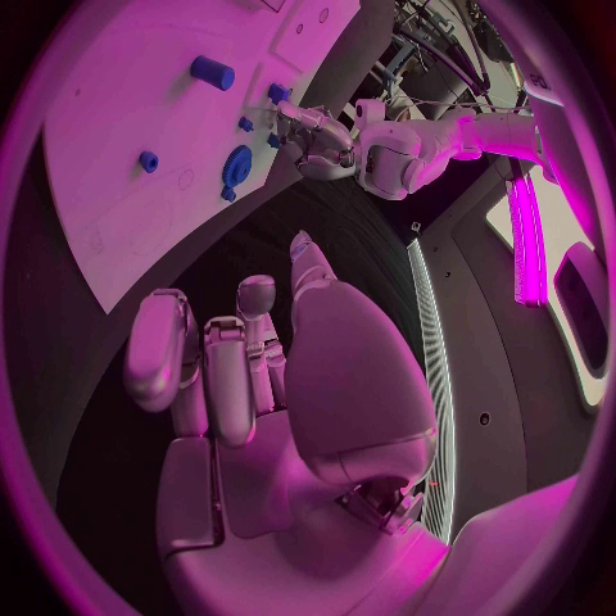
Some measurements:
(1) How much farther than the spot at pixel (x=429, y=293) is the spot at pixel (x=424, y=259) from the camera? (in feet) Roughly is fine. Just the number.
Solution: 1
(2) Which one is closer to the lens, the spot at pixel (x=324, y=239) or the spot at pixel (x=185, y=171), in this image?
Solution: spot at pixel (x=185, y=171)
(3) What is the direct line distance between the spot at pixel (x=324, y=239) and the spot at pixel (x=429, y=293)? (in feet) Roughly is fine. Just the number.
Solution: 5
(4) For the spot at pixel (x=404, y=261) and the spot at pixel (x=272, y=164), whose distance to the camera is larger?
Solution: spot at pixel (x=404, y=261)
